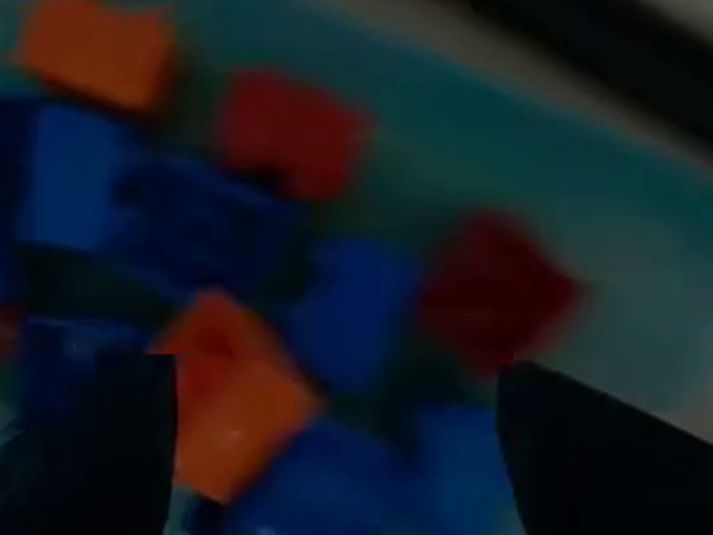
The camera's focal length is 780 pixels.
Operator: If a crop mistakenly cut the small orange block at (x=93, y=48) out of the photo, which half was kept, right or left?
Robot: right
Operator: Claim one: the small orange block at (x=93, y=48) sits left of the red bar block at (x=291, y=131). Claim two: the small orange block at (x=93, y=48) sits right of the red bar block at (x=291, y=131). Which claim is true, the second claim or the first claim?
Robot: the first claim
